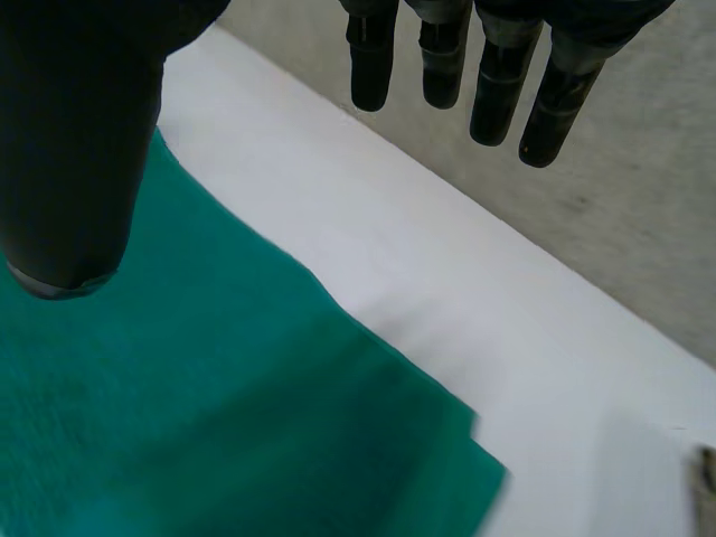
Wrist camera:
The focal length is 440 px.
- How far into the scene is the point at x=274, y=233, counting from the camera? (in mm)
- Approx. 356 mm.
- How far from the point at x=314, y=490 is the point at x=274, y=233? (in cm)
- Approx. 20.5 cm.
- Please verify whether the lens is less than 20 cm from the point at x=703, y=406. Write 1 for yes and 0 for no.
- 0
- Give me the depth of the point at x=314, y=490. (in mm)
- Approx. 204 mm.
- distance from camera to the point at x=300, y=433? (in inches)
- Approx. 8.9 in.
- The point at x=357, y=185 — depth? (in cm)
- Approx. 50.0 cm.
